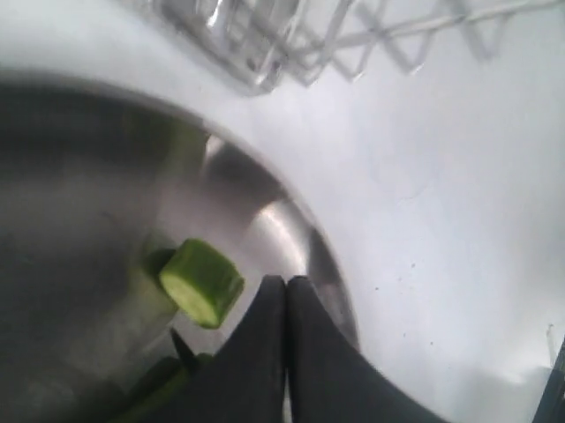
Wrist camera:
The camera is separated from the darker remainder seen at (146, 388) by 149 millimetres.
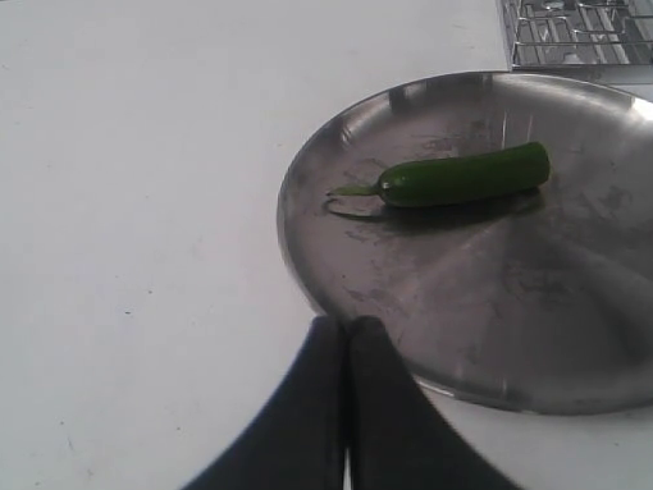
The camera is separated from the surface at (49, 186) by 401 millimetres.
